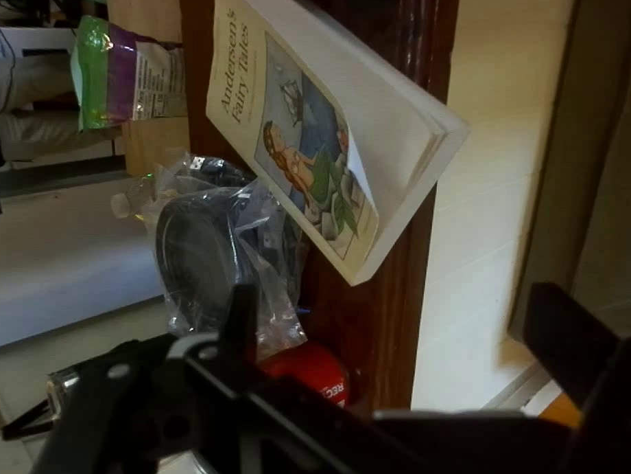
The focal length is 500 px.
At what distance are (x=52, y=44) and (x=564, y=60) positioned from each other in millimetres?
2223

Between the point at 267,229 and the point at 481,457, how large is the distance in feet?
0.911

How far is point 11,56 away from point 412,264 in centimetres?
223.4

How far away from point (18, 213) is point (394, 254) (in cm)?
230.9

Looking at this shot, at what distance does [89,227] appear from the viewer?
7.899 ft

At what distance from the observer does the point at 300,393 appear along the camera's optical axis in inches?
3.68

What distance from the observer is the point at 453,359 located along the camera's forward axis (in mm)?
631

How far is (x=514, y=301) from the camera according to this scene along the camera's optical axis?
69.6 centimetres

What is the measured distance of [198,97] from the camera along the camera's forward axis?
1.485ft

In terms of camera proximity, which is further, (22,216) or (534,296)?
(22,216)

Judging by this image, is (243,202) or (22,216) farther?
(22,216)

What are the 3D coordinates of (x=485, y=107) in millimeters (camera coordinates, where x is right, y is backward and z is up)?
(171, -513, 130)

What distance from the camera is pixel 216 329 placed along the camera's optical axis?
0.388 meters

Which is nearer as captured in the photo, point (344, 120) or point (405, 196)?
point (344, 120)

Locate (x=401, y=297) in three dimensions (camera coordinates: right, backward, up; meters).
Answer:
(0.060, -0.353, -0.042)

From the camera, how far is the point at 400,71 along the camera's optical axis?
295mm

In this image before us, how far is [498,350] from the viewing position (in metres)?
0.712
